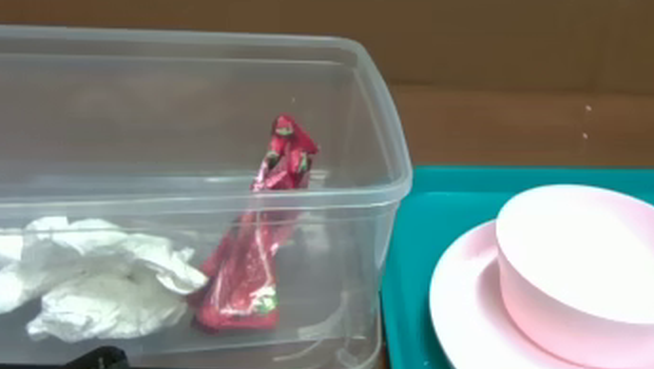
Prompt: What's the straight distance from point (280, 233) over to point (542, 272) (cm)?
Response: Somewhere around 16.7 cm.

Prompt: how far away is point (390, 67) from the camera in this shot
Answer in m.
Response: Point (390, 67) sits about 0.616 m away.

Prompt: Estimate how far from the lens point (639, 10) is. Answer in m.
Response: 0.579 m.

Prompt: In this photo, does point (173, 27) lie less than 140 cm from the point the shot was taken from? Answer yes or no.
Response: yes

